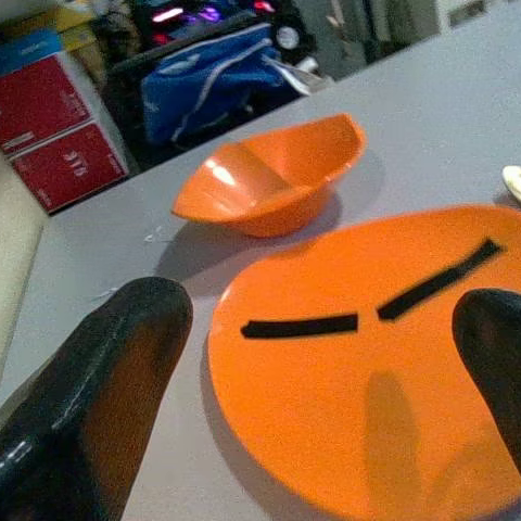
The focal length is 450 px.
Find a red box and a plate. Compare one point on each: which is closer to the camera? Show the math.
Red box: pixel (68, 167), depth ≈ 72.5 cm
Plate: pixel (345, 391), depth ≈ 24.2 cm
Depths: 24.2 < 72.5
Answer: plate
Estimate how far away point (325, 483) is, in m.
0.200
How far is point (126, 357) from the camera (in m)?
0.070
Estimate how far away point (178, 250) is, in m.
0.448
